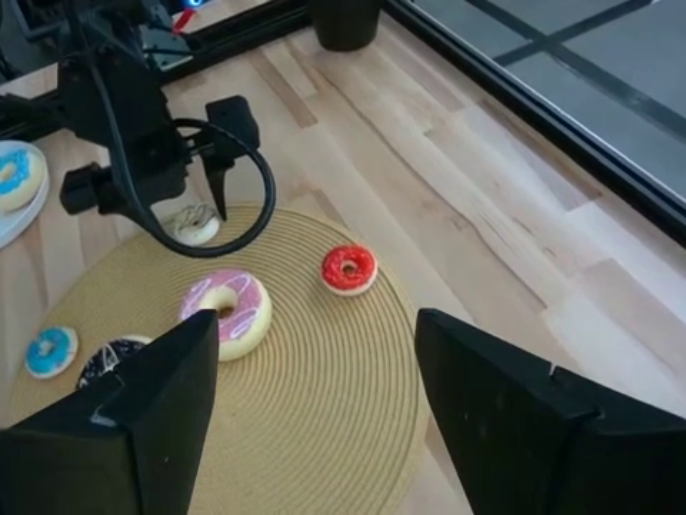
Which word, left or right, makes 'the tiny red donut at (350, 263) is not to the ___ of the gripper' true from the camera's view? Answer: left
Moving rightward in the image from the tiny red donut at (350, 263), is the gripper heading away from or toward the cream donut at (230, 292)? Answer: away from
Swinging the camera right or left: which one points it more away from the cream donut at (230, 292)? Answer: right
